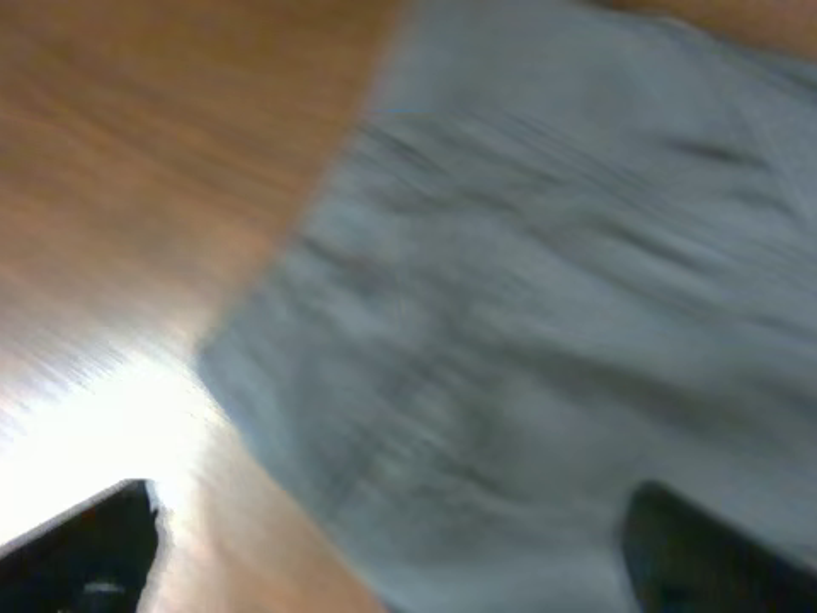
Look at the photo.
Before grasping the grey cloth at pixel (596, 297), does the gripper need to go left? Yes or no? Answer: No.
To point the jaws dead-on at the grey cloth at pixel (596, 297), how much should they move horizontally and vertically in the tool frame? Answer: Right by 86 mm, down by 22 mm.
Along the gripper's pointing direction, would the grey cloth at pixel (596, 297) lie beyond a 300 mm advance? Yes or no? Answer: No.
